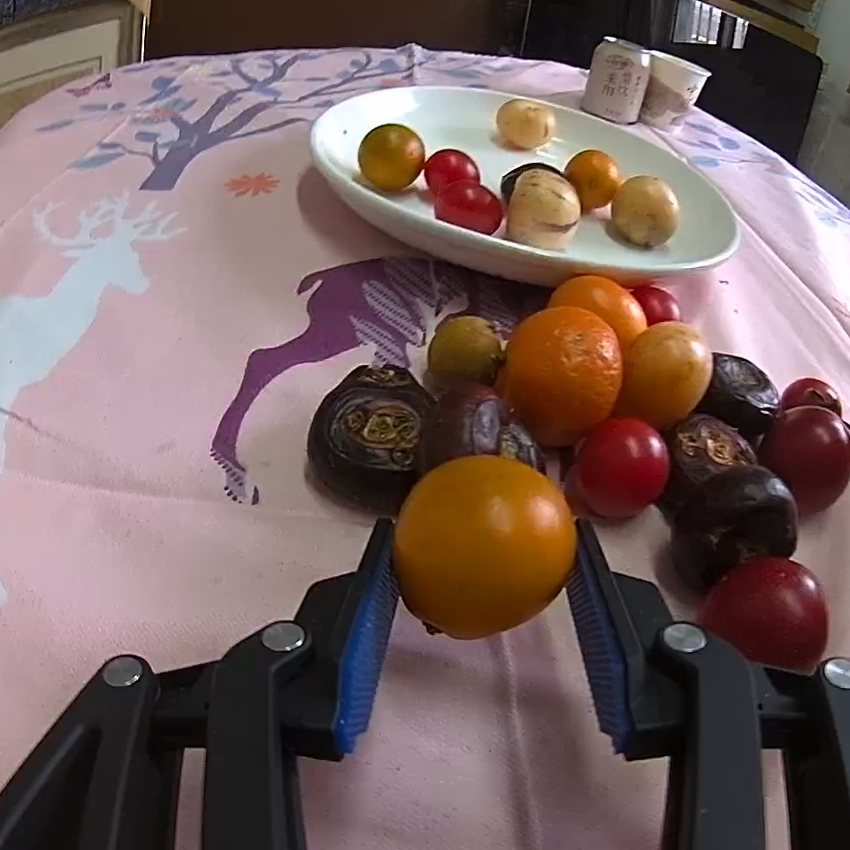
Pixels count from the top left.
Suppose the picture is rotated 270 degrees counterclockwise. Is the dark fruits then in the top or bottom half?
Bottom
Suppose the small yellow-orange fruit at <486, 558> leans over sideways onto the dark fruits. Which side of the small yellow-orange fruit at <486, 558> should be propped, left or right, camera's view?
Right
